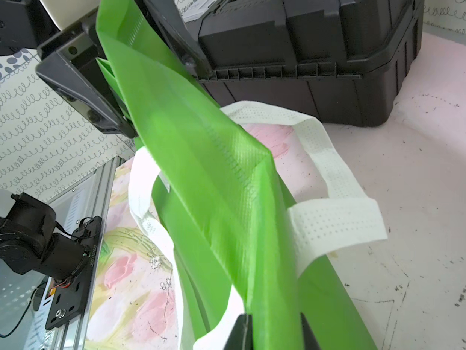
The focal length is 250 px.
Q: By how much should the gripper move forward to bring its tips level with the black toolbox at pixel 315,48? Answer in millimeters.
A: 285
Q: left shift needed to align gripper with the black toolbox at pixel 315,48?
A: No
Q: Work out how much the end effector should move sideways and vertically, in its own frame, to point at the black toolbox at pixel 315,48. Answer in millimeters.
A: 55 right / 86 up
